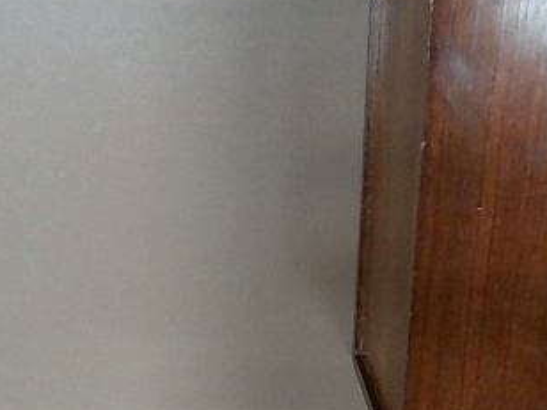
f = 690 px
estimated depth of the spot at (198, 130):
62 cm
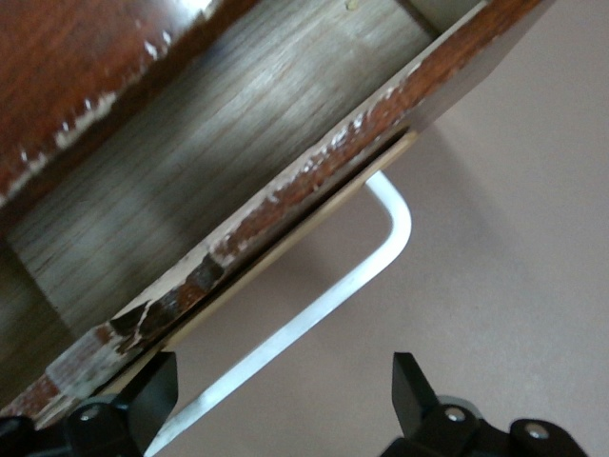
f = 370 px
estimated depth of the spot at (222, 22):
10 cm
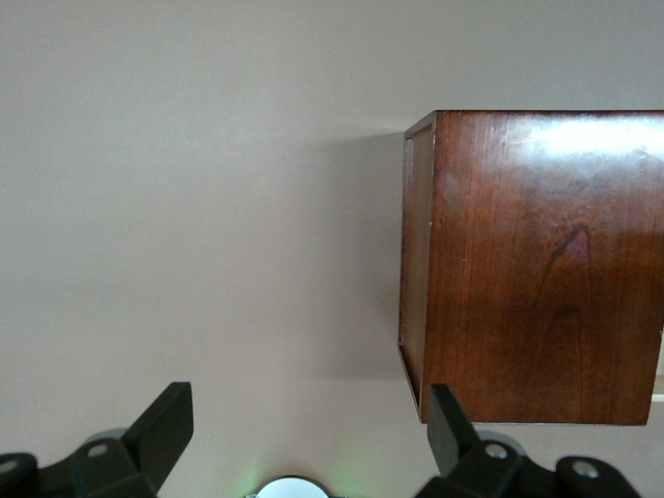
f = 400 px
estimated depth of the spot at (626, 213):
41 cm
